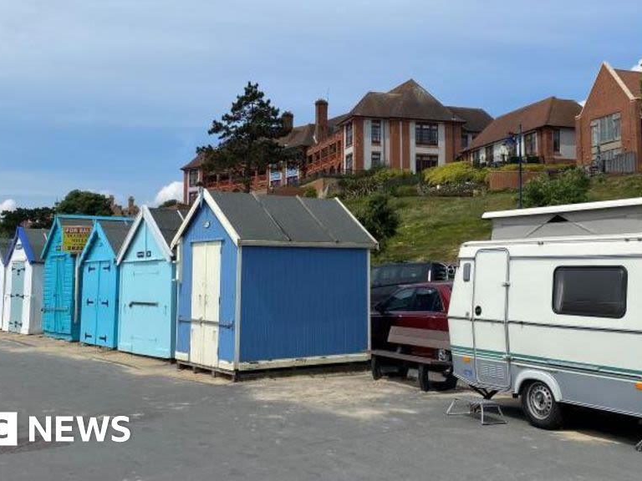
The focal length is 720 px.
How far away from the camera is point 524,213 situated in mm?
10157

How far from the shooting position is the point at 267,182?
251 feet

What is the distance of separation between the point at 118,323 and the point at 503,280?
41.3 ft

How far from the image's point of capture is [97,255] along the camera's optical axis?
2088 cm

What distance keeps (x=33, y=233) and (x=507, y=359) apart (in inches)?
863

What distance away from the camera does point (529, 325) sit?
9460 millimetres

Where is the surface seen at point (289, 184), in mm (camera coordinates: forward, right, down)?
(79579, -3464, -6140)

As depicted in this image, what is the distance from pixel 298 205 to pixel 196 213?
7.23 feet

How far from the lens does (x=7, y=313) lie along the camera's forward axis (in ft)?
91.8

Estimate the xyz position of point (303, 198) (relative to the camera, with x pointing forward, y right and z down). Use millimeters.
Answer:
(16042, -401, -940)

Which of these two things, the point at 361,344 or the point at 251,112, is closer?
the point at 361,344

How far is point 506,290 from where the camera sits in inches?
389

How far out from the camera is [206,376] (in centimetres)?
1457

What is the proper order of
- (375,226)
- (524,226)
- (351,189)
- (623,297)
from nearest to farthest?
1. (623,297)
2. (524,226)
3. (375,226)
4. (351,189)

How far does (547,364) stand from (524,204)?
28.5m

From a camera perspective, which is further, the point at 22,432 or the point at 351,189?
the point at 351,189

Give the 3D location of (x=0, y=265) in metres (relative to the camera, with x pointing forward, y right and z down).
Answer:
(29.49, -13.20, 1.05)

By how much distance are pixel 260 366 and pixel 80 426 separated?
485cm

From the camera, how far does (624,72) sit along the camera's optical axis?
195 ft

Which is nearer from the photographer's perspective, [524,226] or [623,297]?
[623,297]

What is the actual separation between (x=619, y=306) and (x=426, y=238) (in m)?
32.0

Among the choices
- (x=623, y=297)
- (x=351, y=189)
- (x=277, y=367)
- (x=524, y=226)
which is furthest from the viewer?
(x=351, y=189)

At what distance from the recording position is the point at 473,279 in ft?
34.3
